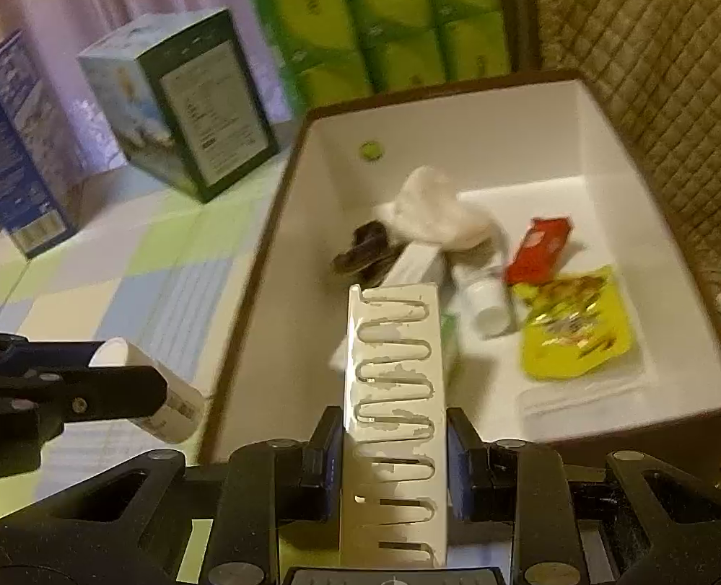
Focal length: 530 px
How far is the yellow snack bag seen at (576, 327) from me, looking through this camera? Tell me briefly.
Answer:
About 35.3cm.
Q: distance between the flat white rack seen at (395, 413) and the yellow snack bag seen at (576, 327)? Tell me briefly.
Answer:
Looks like 26.2cm.
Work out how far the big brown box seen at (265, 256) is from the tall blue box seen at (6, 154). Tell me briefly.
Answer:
That's roughly 48.9cm.
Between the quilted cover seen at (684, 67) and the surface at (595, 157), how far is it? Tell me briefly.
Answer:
Approximately 33.4cm.
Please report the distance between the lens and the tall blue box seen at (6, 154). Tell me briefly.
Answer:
It's 57.3cm away.
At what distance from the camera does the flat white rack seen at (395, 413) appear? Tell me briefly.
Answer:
About 13.2cm from the camera.
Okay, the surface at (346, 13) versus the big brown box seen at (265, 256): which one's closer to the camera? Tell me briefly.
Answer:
The big brown box seen at (265, 256), I think.
